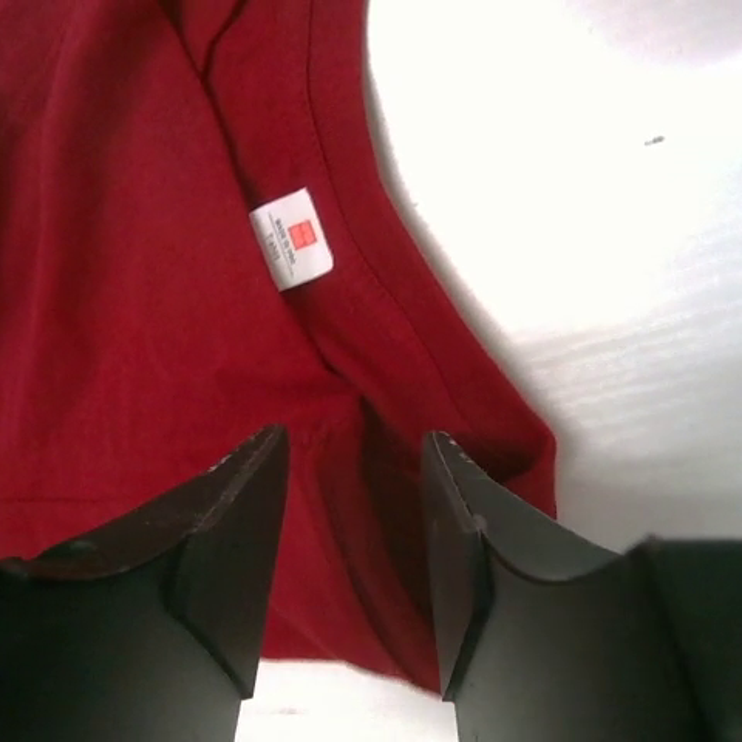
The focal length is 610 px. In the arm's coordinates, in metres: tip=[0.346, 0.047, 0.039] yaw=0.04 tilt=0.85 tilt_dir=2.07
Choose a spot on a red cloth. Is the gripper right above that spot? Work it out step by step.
Red cloth: pixel (90, 328)
Going straight down, the gripper lands at: (397, 426)
Gap right in the picture ≈ -0.119 m
Gap up in the picture ≈ 0.024 m
Picture right, in the arm's axes = (cos(yaw), sin(yaw)) = (cos(0.04), sin(0.04)) = (0.999, 0.040)
Picture up, in the arm's axes = (-sin(yaw), cos(yaw)) = (-0.040, 0.999)
Move = gap right · picture right + gap up · picture up = -0.119 · (0.999, 0.040) + 0.024 · (-0.040, 0.999) = (-0.120, 0.019) m
Target = tip + move = (0.346, 0.047) + (-0.120, 0.019) = (0.226, 0.066) m
Length of the move = √((-0.120)² + 0.019²) = 0.121 m
Lined up (within 0.02 m)? 0.121 ≥ 0.02, so no
